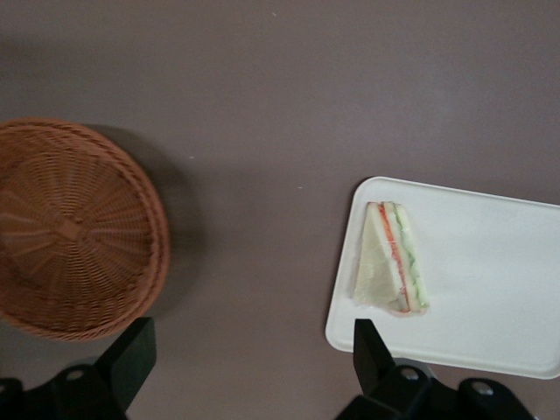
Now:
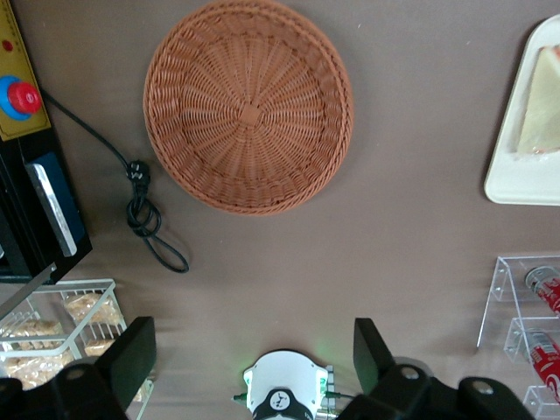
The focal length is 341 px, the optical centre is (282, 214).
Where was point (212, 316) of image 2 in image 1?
out of view
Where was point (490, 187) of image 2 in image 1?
[331, 332]
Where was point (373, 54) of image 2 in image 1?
[205, 185]
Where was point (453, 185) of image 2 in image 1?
[295, 325]
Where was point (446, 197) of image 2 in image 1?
[288, 336]
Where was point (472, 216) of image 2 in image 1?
[318, 360]
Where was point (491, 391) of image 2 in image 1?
on the gripper
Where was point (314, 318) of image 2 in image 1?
out of view
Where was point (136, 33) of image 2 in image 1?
out of view
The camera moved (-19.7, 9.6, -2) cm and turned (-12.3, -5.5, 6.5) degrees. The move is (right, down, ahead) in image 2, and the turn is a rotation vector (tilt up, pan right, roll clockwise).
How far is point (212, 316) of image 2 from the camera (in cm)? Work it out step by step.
Same point in image 1: out of view, so can't triangulate
Estimated depth ≈ 70.6 cm
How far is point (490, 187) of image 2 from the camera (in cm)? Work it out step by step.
Same point in image 1: (331, 332)
Lens distortion: small
Without the rotation = (331, 332) rotated by (12.3, 5.5, -6.5) degrees = (371, 248)
Shift in x = 371 - 490 = -119 px
Pixels from centre = 371 - 282 = 89 px
Depth = (focal length × move right - pixels from centre × move ahead) / shift = (341 × (-19.7) - 89 × (-2)) / (-119) = (-6717.7 - (-178)) / (-119) = -6539.7 / (-119) = 55.0 cm
